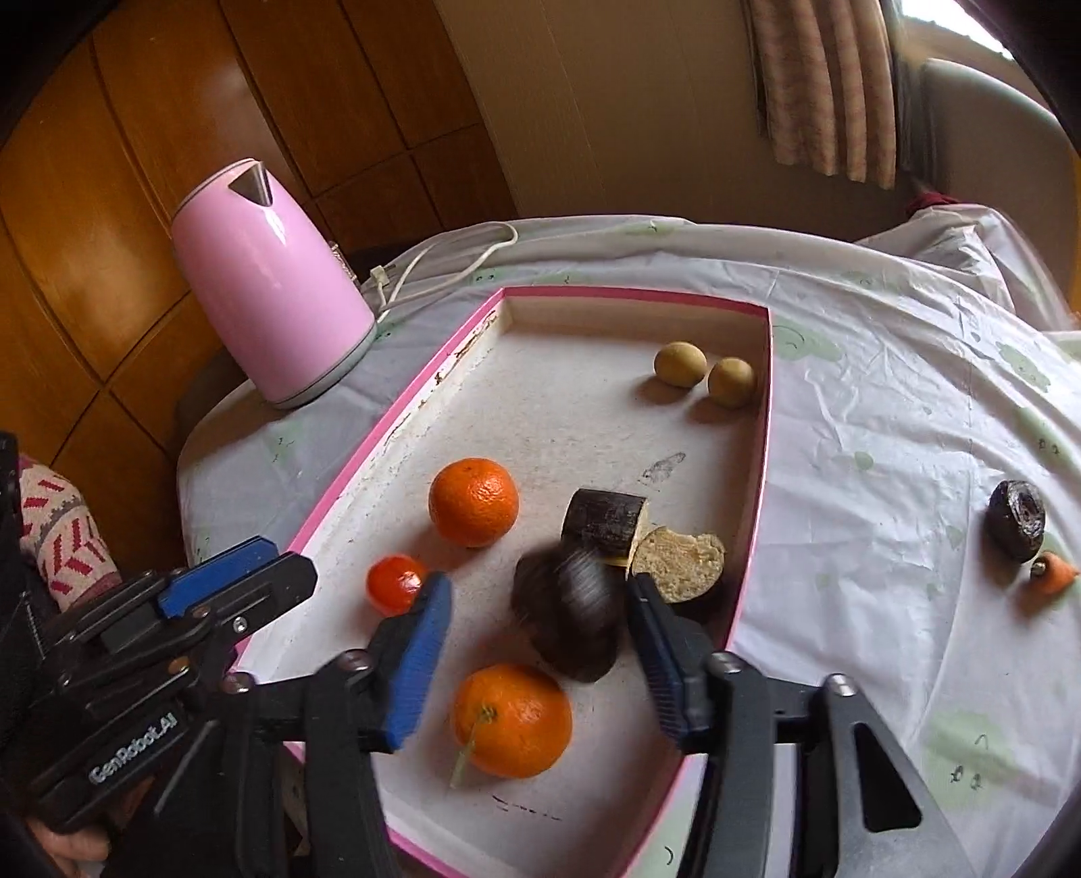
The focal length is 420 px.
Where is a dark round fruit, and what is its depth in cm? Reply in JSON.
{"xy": [567, 608], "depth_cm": 11.7}
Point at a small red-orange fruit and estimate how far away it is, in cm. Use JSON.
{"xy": [396, 584], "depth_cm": 16.0}
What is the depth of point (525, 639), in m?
0.156
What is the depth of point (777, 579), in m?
0.145
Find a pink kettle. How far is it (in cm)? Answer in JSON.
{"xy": [269, 304], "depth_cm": 28.5}
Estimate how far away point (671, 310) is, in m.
0.237
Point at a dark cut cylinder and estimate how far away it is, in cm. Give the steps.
Position in the image: (604, 523)
Opposite edges: (567, 508), (641, 538)
Apparent span = sqrt((641 - 567)^2 + (538 - 508)^2) = 80 px
True span: about 2.9 cm
Depth = focal length * true span / apparent span = 420 * 2.9 / 80 = 15.2 cm
